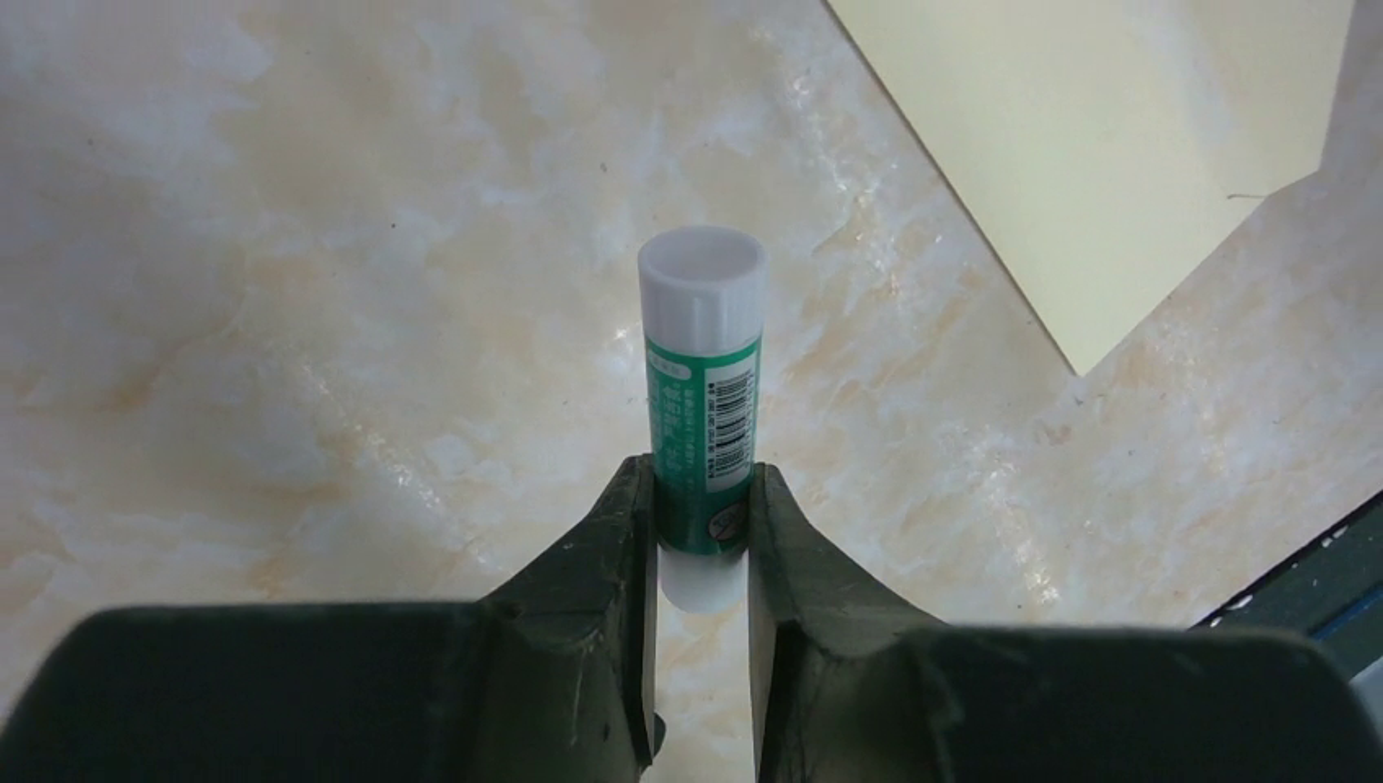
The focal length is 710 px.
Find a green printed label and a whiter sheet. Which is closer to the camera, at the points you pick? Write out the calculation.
Green printed label: at (703, 387), depth ≈ 11.0 cm
Whiter sheet: at (1116, 121), depth ≈ 26.4 cm
Comparison: 11.0 < 26.4
Answer: green printed label
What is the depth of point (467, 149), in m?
0.210
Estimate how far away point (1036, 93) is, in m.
0.251
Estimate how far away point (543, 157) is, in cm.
21.6
